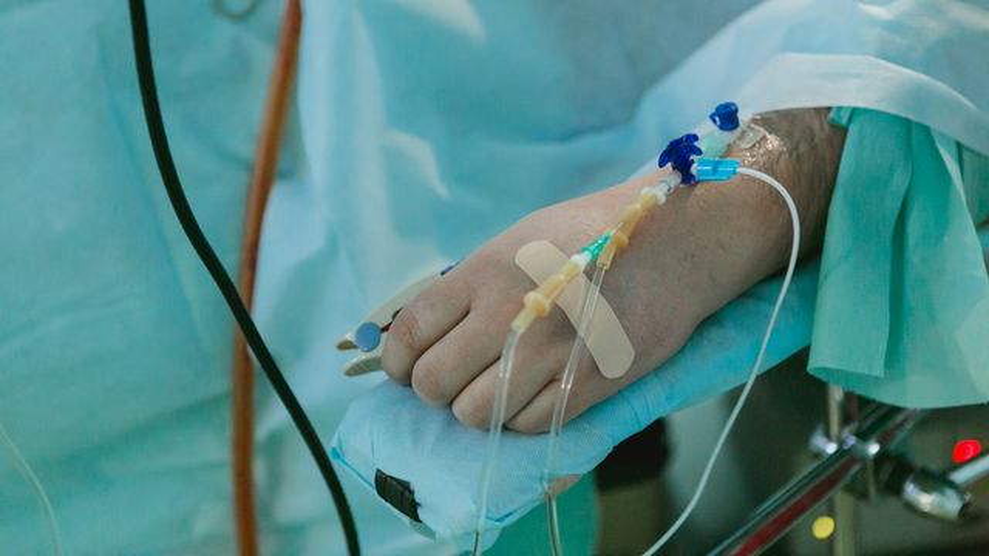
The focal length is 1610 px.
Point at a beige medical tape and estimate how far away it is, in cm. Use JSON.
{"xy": [570, 305], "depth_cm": 64.1}
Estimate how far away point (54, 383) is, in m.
0.745
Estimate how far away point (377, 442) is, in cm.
64.3
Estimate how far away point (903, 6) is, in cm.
74.4
